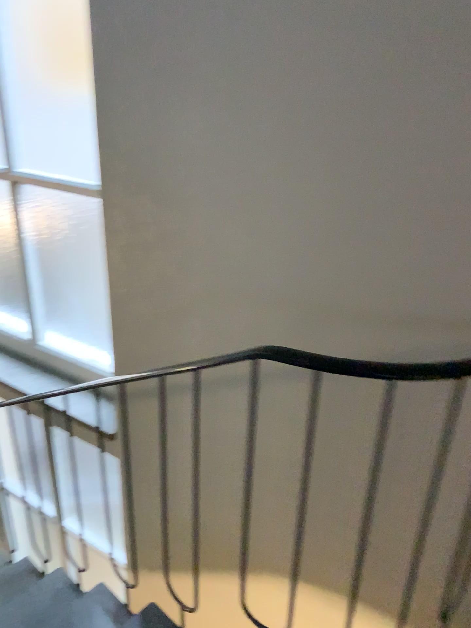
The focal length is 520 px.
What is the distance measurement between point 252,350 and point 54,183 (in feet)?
4.69

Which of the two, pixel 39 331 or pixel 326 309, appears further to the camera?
pixel 39 331

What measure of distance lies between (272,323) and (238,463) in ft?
2.01

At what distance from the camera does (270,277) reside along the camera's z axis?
151cm

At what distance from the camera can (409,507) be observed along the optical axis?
1.49m

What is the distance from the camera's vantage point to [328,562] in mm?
1747

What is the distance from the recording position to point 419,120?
115cm

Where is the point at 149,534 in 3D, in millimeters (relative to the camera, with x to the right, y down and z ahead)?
(-369, 991, 2266)

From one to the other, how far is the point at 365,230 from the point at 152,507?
1515 mm

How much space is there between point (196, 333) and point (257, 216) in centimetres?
48

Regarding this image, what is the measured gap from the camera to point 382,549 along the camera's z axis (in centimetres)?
157

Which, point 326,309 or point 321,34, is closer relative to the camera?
point 321,34

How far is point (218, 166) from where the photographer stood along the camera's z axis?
149cm

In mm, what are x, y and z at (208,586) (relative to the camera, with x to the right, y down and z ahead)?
(-106, 1133, 2113)

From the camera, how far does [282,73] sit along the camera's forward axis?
1290mm

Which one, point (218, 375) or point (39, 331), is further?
point (39, 331)

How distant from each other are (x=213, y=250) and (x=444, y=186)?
27.1 inches

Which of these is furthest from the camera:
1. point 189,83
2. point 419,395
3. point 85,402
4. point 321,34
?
point 85,402

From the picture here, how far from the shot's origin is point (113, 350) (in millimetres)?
2010

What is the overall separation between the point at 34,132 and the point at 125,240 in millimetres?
876

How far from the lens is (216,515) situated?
2.00m

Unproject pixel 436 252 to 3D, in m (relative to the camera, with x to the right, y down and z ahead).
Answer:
(0.47, -0.13, 1.22)

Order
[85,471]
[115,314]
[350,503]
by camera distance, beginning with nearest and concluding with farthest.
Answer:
[350,503] < [115,314] < [85,471]
